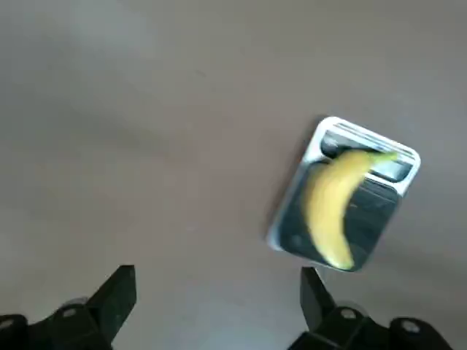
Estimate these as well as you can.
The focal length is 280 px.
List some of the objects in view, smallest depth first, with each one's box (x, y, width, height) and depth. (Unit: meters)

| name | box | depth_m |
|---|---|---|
| yellow banana | [302, 150, 96, 120] | 0.364 |
| silver digital kitchen scale | [267, 117, 153, 154] | 0.396 |

